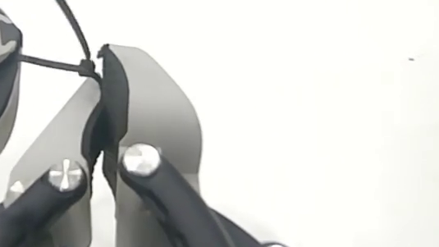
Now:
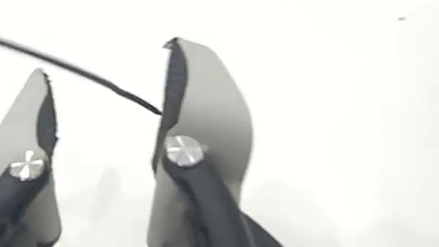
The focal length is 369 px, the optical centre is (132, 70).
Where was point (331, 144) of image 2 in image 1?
[343, 173]
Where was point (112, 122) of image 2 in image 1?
hidden
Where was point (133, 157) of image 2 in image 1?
hidden
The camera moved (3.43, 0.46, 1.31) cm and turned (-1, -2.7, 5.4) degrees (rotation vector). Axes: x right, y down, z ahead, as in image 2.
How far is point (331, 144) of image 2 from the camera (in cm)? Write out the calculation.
In image 1: (343, 173)
Lens distortion: small
Corrected for the turn = (343, 173) rotated by (1, 2.7, -5.4) degrees = (375, 147)
Parallax in x = 375 − 331 = 44 px
Pixels from centre = 375 − 132 = 243 px
Depth = (focal length × move right − pixels from centre × move ahead) / parallax = (369 × 3.43 − 243 × 1.31) / 44 = (1265.67 − 318.33) / 44 = 947.34 / 44 = 21.5 cm
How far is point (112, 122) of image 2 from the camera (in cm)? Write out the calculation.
In image 1: hidden, so can't triangulate
Estimated depth ≈ 29.0 cm
